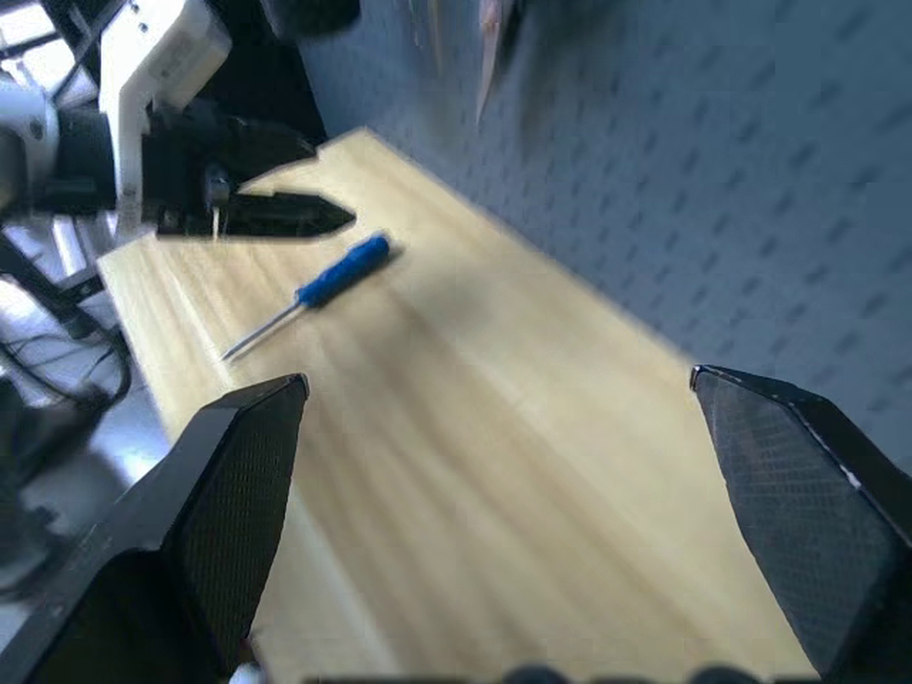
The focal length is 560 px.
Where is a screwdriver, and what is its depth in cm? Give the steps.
Location: (365, 257)
Endpoints: (223, 355), (387, 242)
Apparent size = √((387 - 223)² + (355 - 242)²) = 199 px
Physical size ≈ 14.9 cm
Depth = focal length × physical size / apparent size = 560 × 14.9 / 199 = 41.9 cm
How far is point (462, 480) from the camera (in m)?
0.317
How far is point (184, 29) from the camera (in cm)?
22.9
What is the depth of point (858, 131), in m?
0.191
